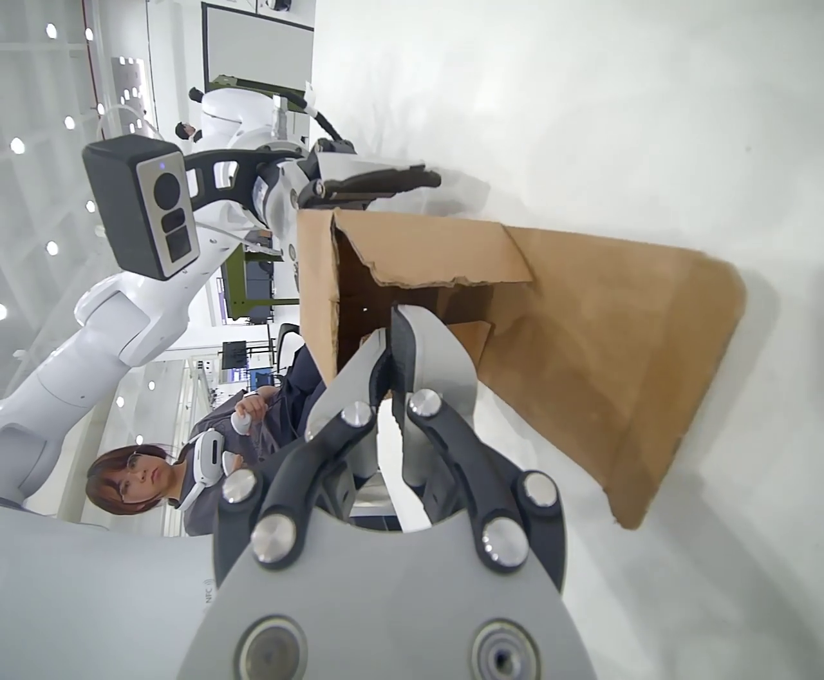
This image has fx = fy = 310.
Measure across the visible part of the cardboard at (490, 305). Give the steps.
Real size ≈ 16.5 cm
Edge pixels: (300, 213), (698, 406)
Apparent size = √((698 - 300)² + (406 - 213)²) = 442 px
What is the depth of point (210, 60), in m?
1.155
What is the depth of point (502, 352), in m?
0.142
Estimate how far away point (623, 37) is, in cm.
8.2
